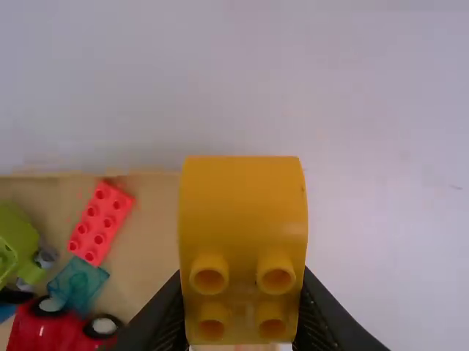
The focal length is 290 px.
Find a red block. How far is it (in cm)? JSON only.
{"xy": [110, 206], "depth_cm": 22.0}
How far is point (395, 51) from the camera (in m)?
0.208
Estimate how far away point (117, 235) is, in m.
0.230
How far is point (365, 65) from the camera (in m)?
0.210
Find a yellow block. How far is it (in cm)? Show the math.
Location: (243, 228)
Edge pixels: (179, 250), (305, 250)
Size in the image = 305 - 179 = 126 px
True size ≈ 3.1 cm
Depth = focal length × true size / size in the image = 290 × 3.1 / 126 = 7.1 cm
